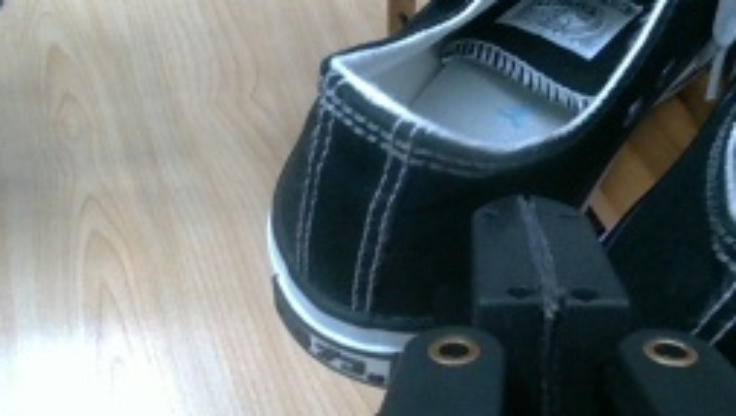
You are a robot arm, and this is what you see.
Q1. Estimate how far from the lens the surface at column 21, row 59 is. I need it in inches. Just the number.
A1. 19.8

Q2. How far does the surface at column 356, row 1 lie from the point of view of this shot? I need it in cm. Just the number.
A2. 54.9

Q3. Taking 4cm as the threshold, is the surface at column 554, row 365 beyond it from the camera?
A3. Yep.

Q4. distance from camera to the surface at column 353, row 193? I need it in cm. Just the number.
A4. 11.1

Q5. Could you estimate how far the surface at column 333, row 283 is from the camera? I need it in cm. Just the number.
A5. 12.6

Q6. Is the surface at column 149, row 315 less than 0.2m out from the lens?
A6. Nope.

